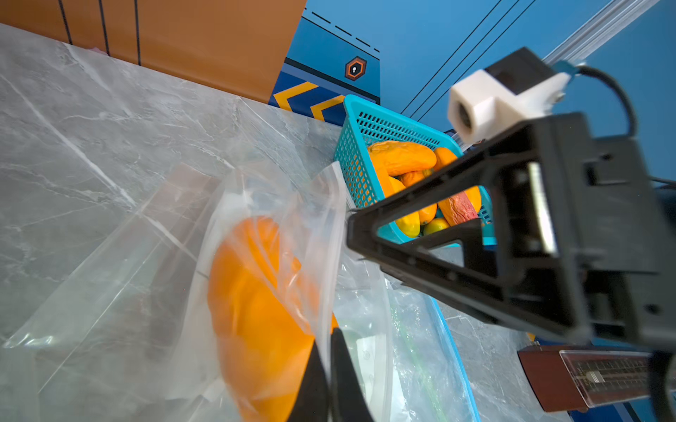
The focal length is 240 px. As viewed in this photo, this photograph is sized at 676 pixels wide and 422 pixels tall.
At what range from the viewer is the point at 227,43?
369mm

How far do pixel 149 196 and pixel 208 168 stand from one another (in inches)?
3.01

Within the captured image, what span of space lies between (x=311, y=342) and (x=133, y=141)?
30.9 centimetres

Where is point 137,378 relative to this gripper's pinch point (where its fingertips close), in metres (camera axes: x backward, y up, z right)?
(-0.099, -0.082, -0.158)

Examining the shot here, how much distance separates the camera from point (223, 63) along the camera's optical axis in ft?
1.29

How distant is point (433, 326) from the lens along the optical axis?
0.39 meters

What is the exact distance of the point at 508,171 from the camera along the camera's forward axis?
8.6 centimetres

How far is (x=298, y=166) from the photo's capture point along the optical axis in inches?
16.10

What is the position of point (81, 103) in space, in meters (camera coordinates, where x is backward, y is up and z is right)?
(-0.274, 0.112, -0.288)

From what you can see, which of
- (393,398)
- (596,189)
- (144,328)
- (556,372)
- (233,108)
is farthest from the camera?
(556,372)

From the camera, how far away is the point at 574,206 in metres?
0.07

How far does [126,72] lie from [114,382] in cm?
34.9

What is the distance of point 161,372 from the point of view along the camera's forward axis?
20.3 centimetres

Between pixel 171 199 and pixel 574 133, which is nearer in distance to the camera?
pixel 574 133

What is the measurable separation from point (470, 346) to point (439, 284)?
0.44 metres

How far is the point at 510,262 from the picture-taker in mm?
79

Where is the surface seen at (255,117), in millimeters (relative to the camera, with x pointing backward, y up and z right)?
(-410, 144, -131)

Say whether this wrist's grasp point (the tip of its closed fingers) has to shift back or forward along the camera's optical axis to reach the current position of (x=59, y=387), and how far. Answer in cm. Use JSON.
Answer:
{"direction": "forward", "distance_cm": 7.7}

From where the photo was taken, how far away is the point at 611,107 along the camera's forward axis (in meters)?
0.50

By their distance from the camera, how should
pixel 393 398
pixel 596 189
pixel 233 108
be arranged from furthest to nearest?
1. pixel 233 108
2. pixel 393 398
3. pixel 596 189

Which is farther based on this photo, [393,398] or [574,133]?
[393,398]

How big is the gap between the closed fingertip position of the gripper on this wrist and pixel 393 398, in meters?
0.28

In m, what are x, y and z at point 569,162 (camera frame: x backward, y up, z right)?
(-0.077, 0.014, 0.078)

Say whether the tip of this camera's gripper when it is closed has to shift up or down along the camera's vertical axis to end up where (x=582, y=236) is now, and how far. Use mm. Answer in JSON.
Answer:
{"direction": "up", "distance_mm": 42}

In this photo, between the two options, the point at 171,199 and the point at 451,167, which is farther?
the point at 171,199

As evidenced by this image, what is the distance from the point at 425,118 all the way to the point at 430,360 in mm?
539

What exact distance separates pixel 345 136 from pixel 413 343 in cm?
32.4
